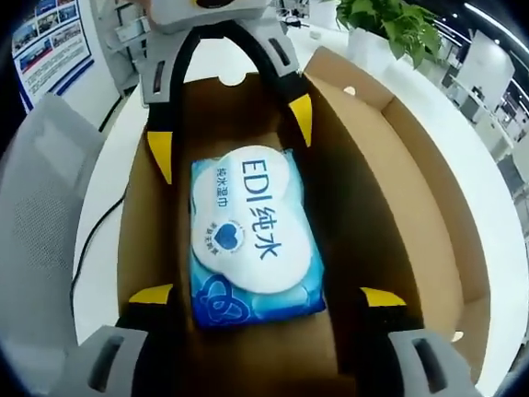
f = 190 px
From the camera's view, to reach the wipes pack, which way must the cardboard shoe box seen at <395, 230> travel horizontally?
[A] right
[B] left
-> B
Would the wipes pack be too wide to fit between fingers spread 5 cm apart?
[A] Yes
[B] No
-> A
